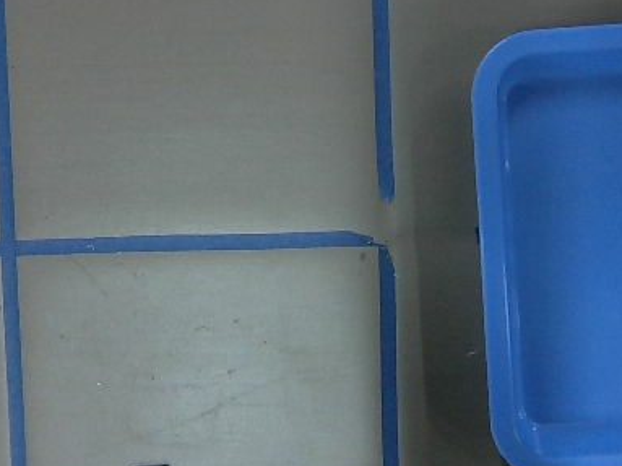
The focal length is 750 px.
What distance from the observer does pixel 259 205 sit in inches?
18.83

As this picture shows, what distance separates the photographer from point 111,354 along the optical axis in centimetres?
49.5

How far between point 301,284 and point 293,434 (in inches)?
3.80

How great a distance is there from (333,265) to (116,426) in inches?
6.91

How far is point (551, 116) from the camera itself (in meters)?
0.46

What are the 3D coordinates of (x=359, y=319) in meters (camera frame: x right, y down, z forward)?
(0.031, 0.055, 0.480)

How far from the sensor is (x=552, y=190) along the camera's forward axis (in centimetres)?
46.1

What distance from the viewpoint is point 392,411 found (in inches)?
19.03

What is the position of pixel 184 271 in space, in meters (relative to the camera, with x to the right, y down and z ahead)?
(-0.080, 0.025, 0.486)

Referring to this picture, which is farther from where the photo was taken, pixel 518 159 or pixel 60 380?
pixel 60 380

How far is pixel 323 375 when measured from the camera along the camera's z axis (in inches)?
19.09

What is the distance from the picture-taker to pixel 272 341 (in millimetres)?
485

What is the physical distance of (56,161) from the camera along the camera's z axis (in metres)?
0.49

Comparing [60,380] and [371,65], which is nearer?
[371,65]

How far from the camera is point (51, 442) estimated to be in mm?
503

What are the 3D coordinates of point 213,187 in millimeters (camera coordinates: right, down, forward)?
(-61, -29, 480)

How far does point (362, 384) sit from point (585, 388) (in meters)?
0.14

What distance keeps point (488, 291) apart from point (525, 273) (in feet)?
0.14

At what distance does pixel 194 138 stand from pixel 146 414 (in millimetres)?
180

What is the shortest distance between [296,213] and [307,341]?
3.24 inches
